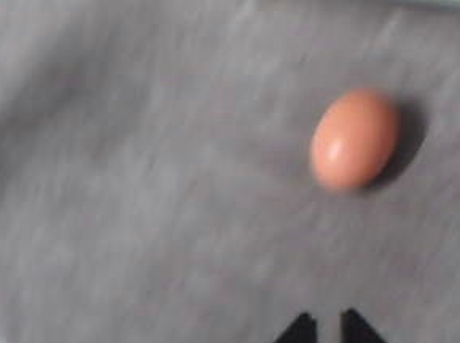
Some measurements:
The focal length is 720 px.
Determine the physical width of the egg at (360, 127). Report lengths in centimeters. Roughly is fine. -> About 4 cm, judging by the image.
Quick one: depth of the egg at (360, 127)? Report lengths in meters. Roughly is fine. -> Approximately 0.38 m.
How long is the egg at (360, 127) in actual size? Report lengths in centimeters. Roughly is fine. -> close to 6 cm
